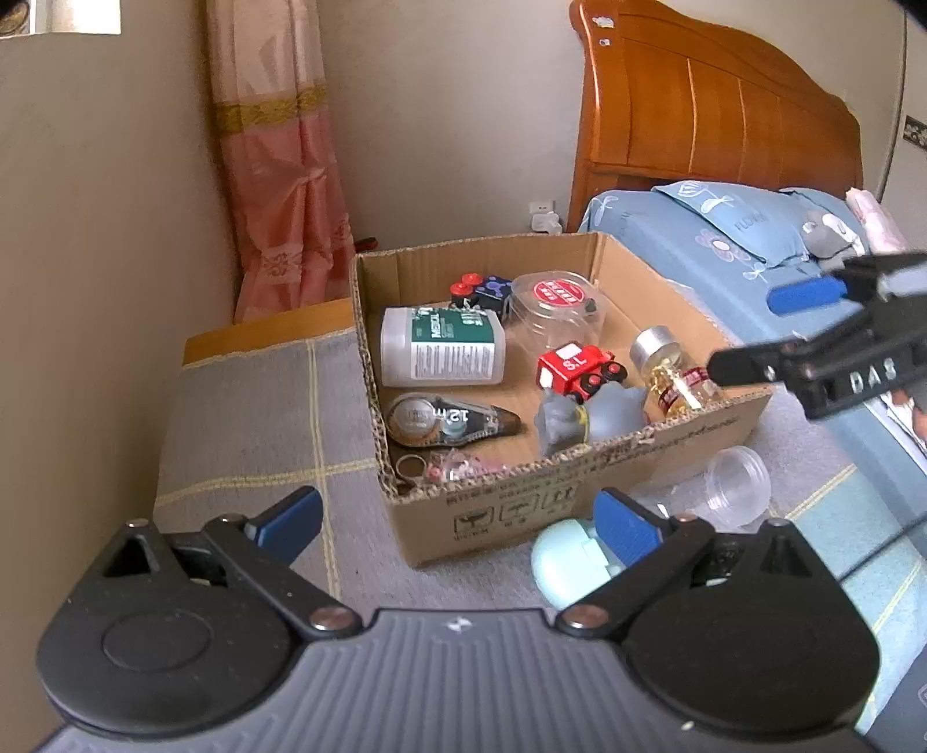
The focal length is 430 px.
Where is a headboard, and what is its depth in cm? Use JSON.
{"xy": [681, 95], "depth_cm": 91.9}
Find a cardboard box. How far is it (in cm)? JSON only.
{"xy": [487, 511], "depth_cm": 20.3}
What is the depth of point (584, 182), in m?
1.07
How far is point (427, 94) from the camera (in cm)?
93.7
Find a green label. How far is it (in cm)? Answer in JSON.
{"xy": [433, 325], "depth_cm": 28.8}
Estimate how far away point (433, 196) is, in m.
1.15
